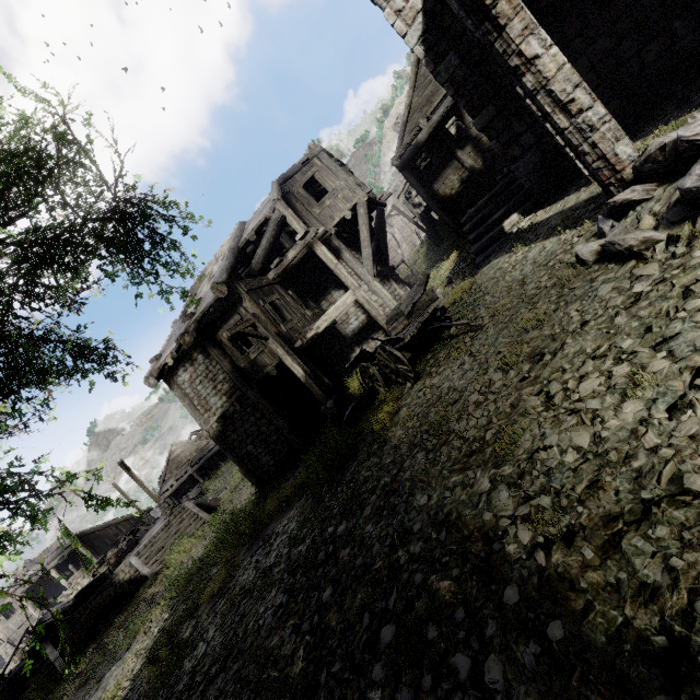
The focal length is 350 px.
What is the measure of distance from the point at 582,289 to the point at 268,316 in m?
9.63

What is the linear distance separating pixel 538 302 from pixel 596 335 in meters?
1.88

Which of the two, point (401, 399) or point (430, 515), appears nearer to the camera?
point (430, 515)

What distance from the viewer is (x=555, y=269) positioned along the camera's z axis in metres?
6.16

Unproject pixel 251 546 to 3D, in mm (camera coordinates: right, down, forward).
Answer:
(-2530, 5018, 8945)

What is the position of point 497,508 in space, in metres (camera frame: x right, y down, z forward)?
(1.38, 1.48, 3.28)

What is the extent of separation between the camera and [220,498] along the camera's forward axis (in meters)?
23.0

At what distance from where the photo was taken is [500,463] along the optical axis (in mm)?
3686

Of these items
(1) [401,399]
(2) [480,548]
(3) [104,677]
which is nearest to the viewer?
(2) [480,548]

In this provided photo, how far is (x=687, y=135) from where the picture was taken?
4000 millimetres

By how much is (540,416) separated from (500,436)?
0.51 meters

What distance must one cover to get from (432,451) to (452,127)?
3210 centimetres

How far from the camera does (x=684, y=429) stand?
2434 millimetres

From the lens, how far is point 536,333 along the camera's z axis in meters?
5.08

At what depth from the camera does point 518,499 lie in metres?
3.15

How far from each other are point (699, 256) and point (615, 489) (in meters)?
2.74

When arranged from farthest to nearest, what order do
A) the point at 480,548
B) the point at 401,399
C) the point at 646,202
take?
1. the point at 401,399
2. the point at 646,202
3. the point at 480,548

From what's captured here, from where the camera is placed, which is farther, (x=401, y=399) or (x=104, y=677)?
(x=104, y=677)

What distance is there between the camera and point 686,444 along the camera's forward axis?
237 centimetres

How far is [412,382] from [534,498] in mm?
4951

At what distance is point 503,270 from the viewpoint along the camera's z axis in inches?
341

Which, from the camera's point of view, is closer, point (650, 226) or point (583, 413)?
point (583, 413)

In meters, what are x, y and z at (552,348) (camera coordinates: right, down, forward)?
(2.59, -0.02, 4.46)
